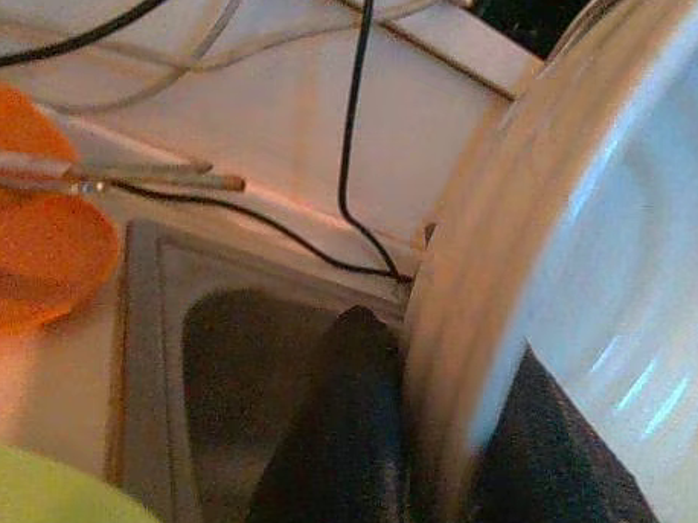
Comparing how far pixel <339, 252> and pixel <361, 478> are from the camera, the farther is pixel <339, 252>.
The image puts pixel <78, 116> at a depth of 0.469 m.
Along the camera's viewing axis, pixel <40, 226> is 0.341 m out.
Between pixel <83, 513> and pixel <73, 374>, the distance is 0.098 m.
